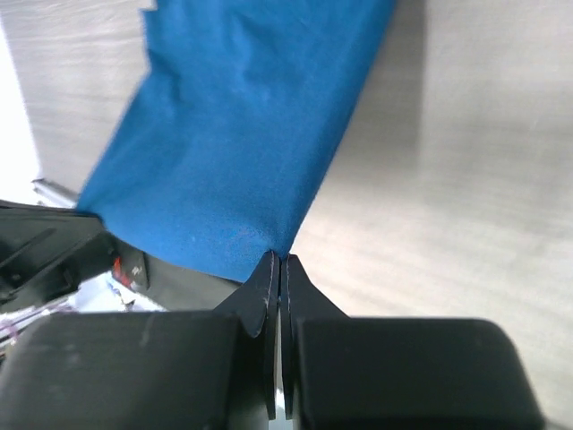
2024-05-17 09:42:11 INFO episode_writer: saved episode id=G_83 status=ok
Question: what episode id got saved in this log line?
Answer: G_83

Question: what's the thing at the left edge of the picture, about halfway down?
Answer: it's a black mechanical part that looks like another gripper.

Question: Do you think the cloth seen at 242,133 or the point at 12,90 is closer to the camera? Format: JSON
Answer: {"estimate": "cloth seen at 242,133"}

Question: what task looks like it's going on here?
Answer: folding or moving a cloth

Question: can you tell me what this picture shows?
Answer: a dark gripper is pinching the corner of a blue cloth over a pale wood-look surface, with another dark gripper-like part at the left edge.

